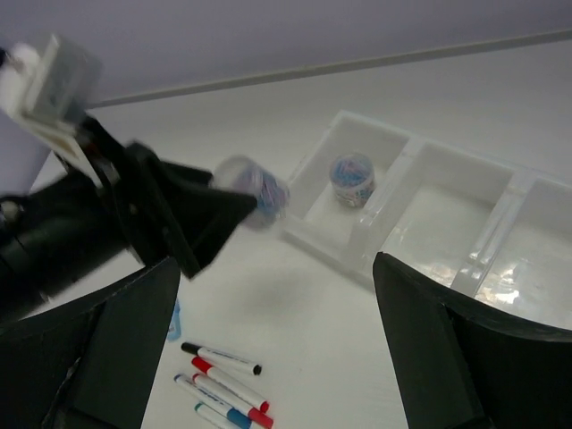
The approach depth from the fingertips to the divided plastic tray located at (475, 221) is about 19.3cm.
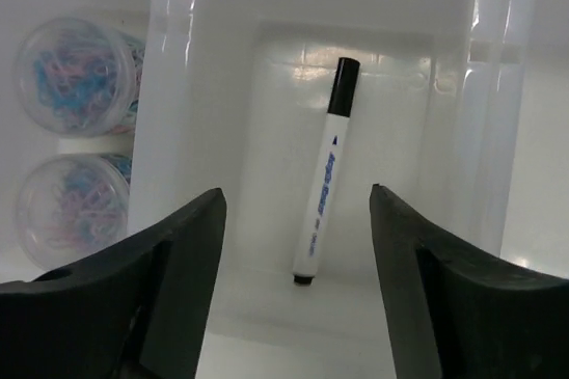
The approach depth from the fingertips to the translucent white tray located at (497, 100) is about 2.1cm.
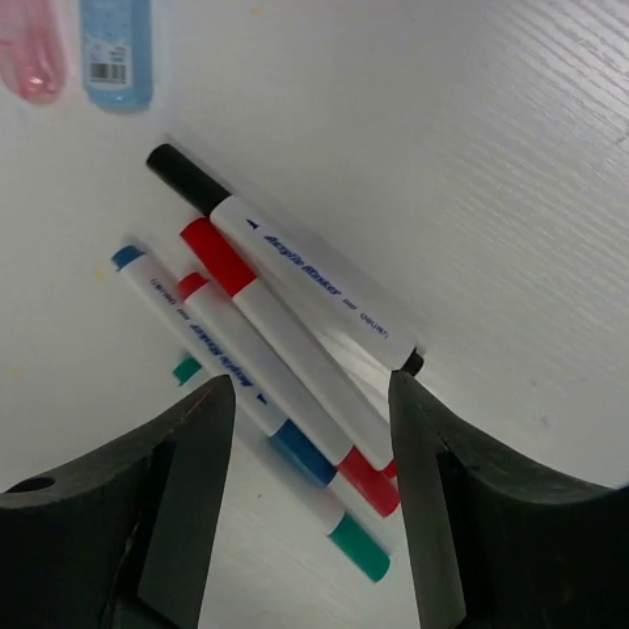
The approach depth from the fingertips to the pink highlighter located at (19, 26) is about 11.2cm.
